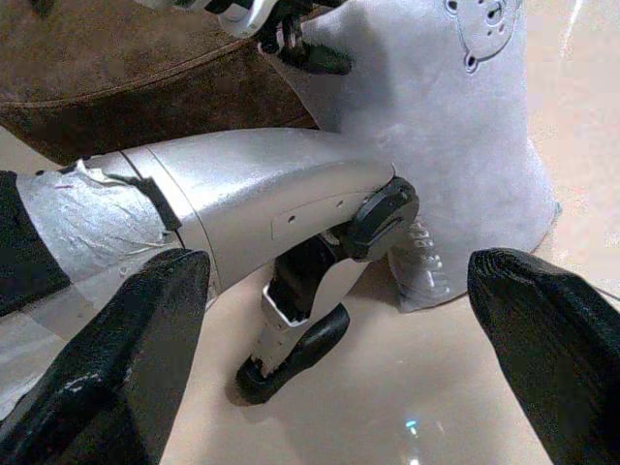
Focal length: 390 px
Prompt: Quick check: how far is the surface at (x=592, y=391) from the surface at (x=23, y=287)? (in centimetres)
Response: 16.2

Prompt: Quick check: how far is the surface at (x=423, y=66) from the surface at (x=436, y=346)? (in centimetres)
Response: 35.8

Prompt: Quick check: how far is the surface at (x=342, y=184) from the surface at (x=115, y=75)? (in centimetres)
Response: 27.1

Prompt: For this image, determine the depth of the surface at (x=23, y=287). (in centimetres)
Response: 13.7

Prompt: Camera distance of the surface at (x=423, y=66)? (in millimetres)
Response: 345

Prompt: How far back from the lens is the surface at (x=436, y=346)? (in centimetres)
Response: 52.8

